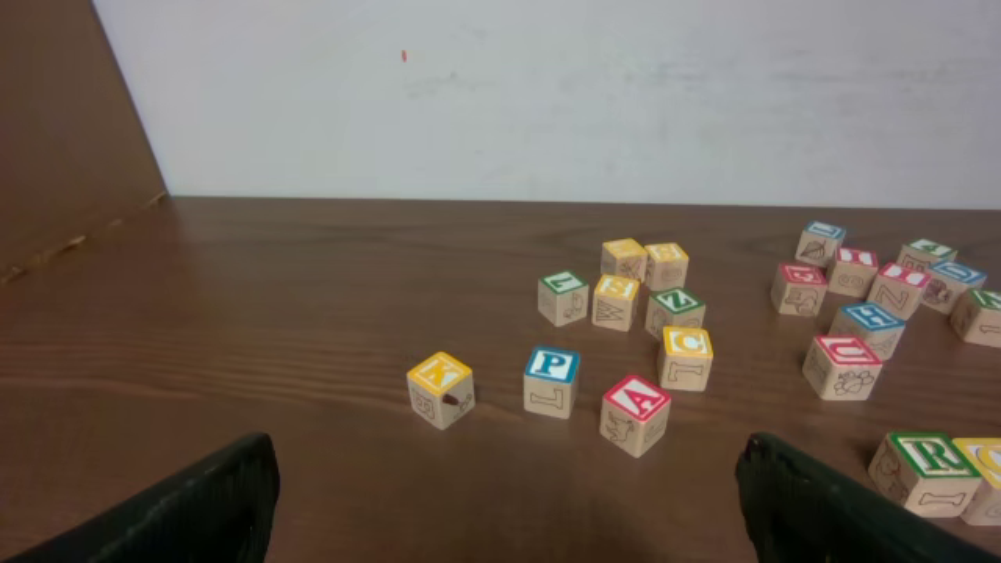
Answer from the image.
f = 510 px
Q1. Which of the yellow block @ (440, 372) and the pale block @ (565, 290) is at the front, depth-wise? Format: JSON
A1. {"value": "yellow block"}

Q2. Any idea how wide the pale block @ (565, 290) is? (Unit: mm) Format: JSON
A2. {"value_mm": 38}

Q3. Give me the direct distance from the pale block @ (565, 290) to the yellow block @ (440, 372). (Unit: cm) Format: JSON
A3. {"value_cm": 12.5}

